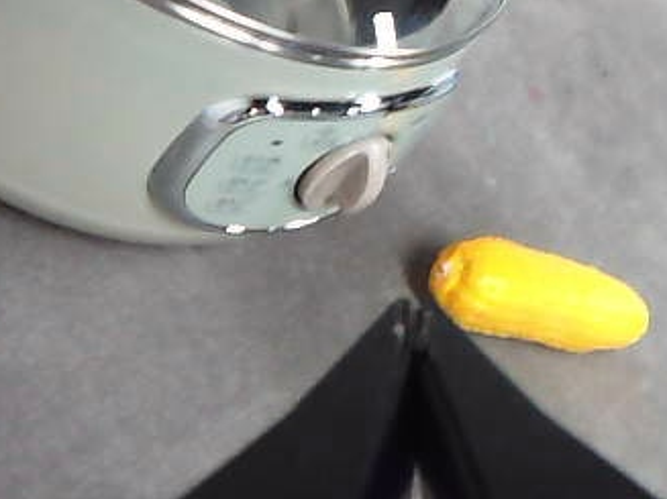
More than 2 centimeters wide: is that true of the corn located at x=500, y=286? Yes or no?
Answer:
yes
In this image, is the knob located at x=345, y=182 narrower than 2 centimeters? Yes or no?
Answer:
no
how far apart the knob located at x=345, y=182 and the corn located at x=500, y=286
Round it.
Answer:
12 centimeters
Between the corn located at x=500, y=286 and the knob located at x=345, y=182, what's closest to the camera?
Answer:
the knob
